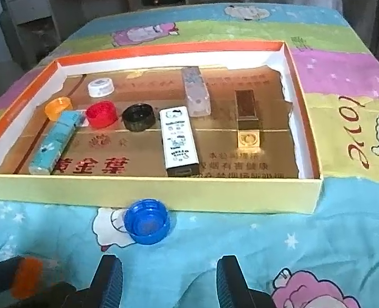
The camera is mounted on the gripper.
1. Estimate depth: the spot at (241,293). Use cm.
Roughly 9 centimeters from the viewpoint.
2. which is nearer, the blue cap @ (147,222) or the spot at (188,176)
It looks like the blue cap @ (147,222) is nearer.
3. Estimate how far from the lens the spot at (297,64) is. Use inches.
Approximately 15 inches.
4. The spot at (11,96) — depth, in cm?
The camera is 41 centimeters from the spot at (11,96).
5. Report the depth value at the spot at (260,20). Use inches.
The spot at (260,20) sits about 21 inches away.
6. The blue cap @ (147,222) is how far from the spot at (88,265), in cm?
Best guess: 5 centimeters.
